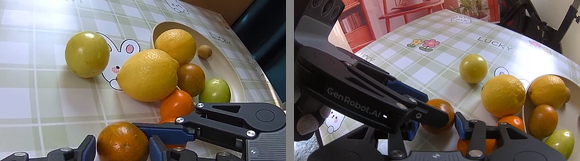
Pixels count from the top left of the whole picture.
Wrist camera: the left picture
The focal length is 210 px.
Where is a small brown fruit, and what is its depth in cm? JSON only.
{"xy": [205, 51], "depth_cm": 34.8}
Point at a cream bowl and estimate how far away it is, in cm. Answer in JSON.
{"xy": [238, 81], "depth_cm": 33.8}
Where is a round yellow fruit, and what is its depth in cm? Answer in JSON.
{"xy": [87, 54], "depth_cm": 19.2}
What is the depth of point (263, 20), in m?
0.589
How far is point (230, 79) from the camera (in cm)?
34.7
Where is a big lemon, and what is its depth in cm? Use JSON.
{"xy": [148, 75], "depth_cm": 20.0}
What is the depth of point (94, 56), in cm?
19.5
